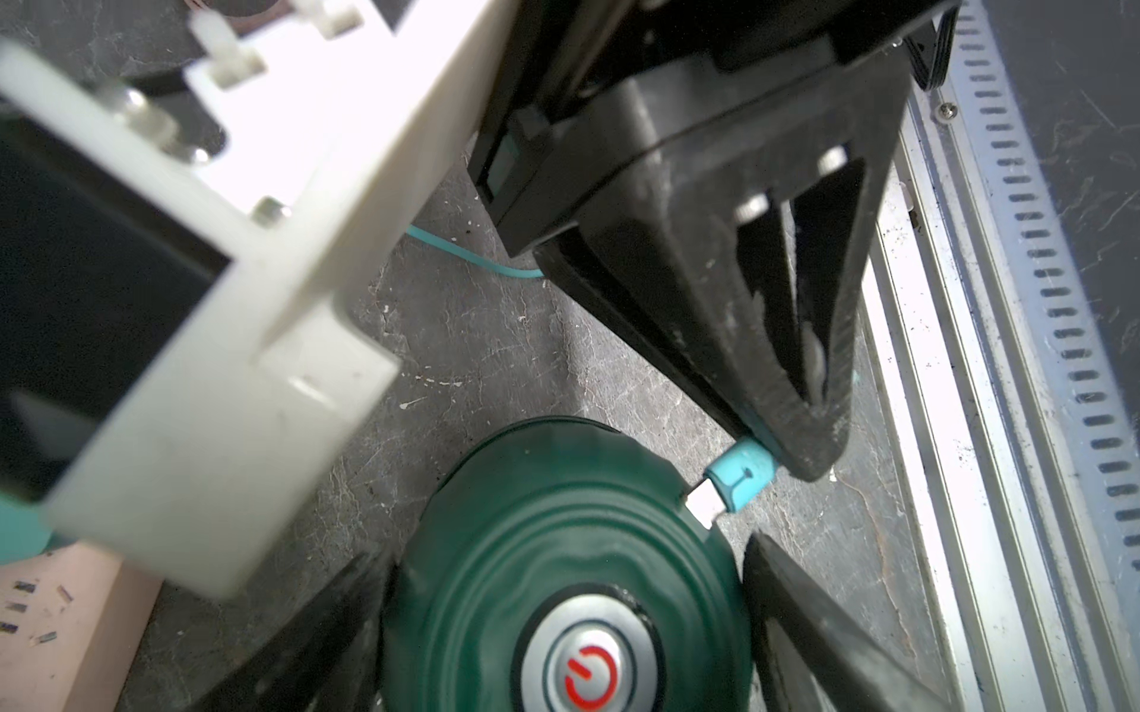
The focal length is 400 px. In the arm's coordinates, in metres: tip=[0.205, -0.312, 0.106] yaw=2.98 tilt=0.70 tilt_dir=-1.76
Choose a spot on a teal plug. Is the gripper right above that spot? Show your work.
Teal plug: at (740, 471)
Spot straight below the gripper: (568, 565)
Error right in the picture ≈ 0.038 m
Error up in the picture ≈ 0.020 m
Picture right, in the arm's axes = (cos(yaw), sin(yaw)) = (cos(2.98), sin(2.98)) = (-0.987, 0.161)
Picture up, in the arm's axes = (-sin(yaw), cos(yaw)) = (-0.161, -0.987)
Move = error right * picture right + error up * picture up = 0.038 * (-0.987, 0.161) + 0.020 * (-0.161, -0.987) = (-0.041, -0.014) m
New position = tip + move = (0.205, -0.312) + (-0.041, -0.014) = (0.164, -0.326) m
Length of the move = sqrt((-0.041)^2 + (-0.014)^2) = 0.043 m
Lined up (within 0.02 m)? 0.043 >= 0.02, so no
